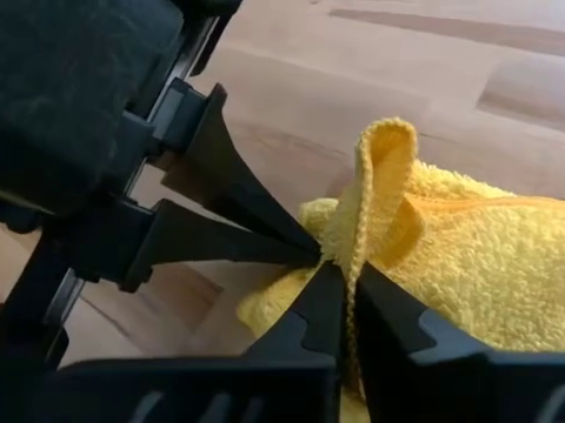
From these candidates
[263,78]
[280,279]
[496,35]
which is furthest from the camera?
[263,78]

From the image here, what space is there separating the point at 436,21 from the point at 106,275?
0.22m

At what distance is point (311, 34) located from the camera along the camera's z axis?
9.76 inches

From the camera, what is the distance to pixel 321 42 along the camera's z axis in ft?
0.79

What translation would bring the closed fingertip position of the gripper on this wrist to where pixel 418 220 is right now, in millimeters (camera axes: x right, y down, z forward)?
(30, -16, 26)

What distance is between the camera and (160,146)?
0.15 m

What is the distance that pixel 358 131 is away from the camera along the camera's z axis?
20.0 cm

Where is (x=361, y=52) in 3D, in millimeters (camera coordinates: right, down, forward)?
(48, -96, 226)

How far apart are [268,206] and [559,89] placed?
5.89 inches

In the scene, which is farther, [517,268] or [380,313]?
[517,268]

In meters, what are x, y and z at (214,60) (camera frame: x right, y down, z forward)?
(-0.047, -0.105, 0.269)

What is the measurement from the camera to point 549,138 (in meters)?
0.16

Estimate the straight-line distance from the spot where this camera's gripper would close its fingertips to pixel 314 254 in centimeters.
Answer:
5.4

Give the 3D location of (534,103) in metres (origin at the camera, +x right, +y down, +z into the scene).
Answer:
(0.121, -0.052, 0.172)

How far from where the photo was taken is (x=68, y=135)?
0.09m

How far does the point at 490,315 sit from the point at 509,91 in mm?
123

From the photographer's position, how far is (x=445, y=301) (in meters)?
0.12

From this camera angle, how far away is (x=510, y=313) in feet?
0.38

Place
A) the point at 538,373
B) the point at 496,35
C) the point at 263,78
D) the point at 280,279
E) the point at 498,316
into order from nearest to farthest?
the point at 538,373 → the point at 498,316 → the point at 280,279 → the point at 496,35 → the point at 263,78

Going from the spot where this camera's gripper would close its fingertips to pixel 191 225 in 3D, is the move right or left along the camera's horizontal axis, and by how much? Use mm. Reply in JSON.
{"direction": "left", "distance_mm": 52}

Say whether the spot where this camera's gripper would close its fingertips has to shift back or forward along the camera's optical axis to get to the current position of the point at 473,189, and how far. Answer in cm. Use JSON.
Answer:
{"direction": "forward", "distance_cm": 4.2}

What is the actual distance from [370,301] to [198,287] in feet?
0.42

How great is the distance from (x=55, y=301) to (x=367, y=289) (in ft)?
0.34

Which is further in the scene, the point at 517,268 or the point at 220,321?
the point at 220,321

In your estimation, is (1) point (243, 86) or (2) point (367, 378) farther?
(1) point (243, 86)

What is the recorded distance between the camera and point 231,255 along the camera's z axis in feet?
0.49
